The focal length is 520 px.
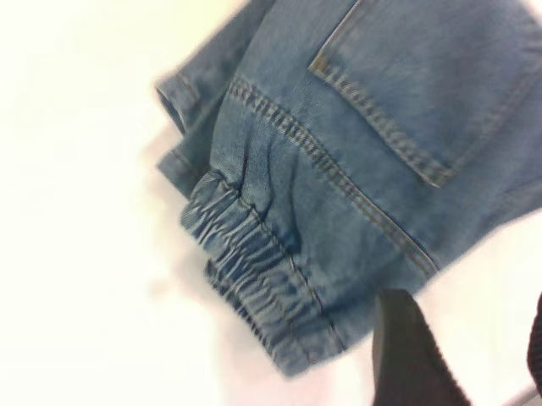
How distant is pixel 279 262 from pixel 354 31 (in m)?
0.15

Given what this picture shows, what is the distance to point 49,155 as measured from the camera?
0.35 m

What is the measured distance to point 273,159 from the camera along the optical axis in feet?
1.05

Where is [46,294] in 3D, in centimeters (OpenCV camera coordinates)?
(-15.2, 5.7, 34.6)

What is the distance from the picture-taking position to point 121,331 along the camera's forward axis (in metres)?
0.35

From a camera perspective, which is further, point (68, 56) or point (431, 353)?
point (68, 56)

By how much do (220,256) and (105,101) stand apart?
0.14 meters

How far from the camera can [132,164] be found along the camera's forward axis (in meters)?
0.35

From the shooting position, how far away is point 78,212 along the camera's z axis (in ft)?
1.15

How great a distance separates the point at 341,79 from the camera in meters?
0.31

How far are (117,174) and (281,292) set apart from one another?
0.450 ft

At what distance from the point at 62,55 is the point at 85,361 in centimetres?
20.7

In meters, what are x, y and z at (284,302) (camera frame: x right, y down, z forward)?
(0.005, 0.059, 0.323)

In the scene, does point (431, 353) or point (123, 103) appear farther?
point (123, 103)

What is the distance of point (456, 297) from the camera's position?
0.37 m

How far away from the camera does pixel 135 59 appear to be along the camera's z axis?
1.173 ft

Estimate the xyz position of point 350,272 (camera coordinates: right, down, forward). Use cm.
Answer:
(4.5, 3.9, 31.8)

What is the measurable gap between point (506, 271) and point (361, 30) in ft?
0.65

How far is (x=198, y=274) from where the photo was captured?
352mm

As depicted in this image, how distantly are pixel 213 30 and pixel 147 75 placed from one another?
55 millimetres
